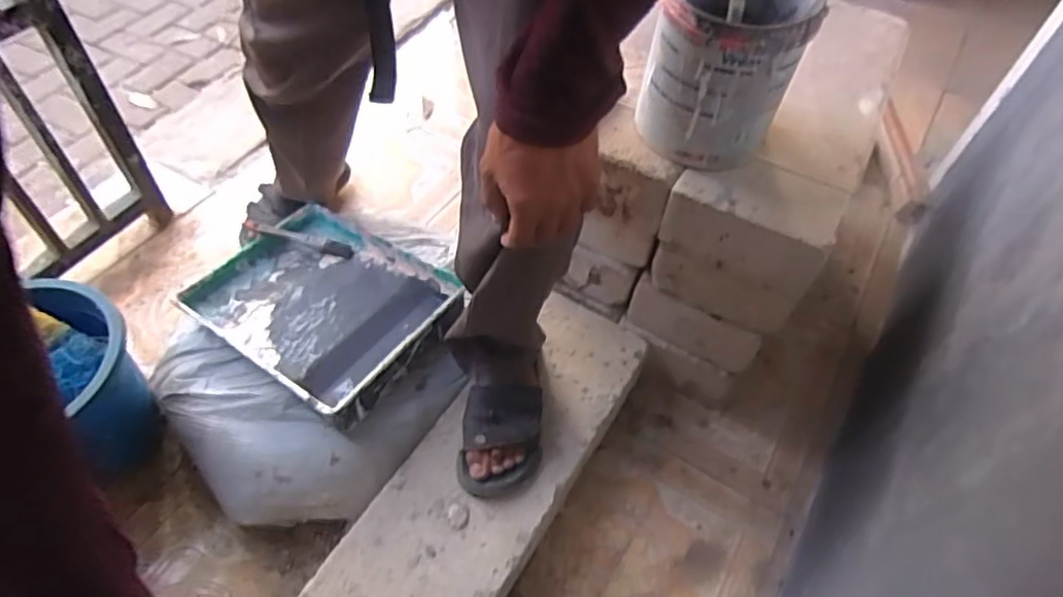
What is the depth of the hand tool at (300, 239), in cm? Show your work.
Edges: (242, 226), (354, 253)
Actual size across the view ~ 18.9 cm
Apparent size = sqrt((354 - 242)**2 + (253 - 226)**2) = 115 px
Focal length ~ 630 px
Depth = focal length * actual size / apparent size = 630 * 18.9 / 115 = 103.5 cm
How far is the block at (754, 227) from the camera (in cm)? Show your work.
Edges: (672, 188), (831, 247)
Actual size across the view ~ 23.2 cm
Apparent size = sqrt((831 - 672)**2 + (247 - 188)**2) = 170 px
Depth = focal length * actual size / apparent size = 630 * 23.2 / 170 = 86.0 cm
